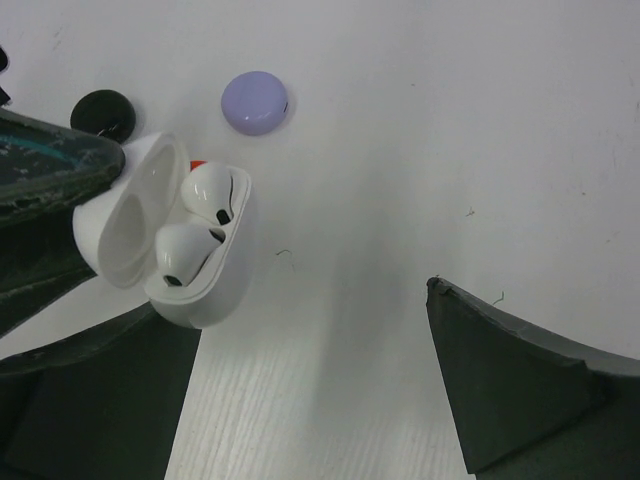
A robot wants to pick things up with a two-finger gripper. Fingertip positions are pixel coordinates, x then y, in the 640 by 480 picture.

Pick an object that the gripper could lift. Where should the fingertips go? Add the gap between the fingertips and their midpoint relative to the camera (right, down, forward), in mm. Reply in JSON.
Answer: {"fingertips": [[213, 127], [300, 89]], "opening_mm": 71, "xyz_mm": [-47, -100, 292]}

